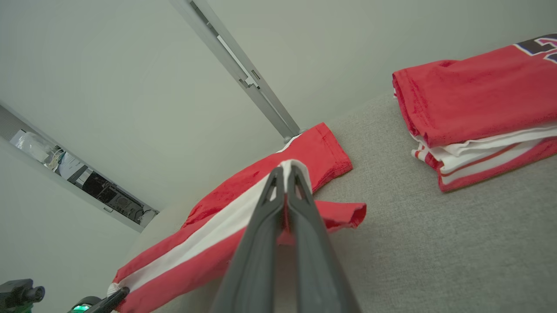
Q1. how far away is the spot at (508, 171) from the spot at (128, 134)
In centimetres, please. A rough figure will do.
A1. 115 centimetres

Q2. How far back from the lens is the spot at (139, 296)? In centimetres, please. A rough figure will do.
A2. 24 centimetres

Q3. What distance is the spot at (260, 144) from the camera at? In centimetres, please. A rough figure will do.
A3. 86 centimetres

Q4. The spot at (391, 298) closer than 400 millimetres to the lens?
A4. yes

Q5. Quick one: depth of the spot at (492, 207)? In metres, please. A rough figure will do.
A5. 0.17 metres

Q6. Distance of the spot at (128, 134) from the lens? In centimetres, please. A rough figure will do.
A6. 93 centimetres

